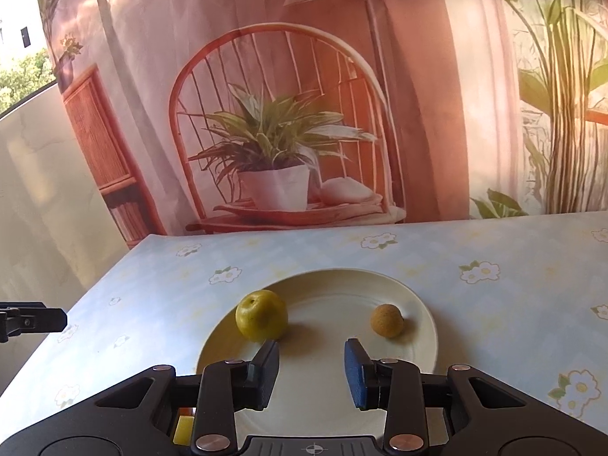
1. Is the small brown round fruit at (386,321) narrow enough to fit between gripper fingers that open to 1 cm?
Nope
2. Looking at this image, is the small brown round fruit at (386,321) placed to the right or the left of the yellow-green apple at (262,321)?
Right
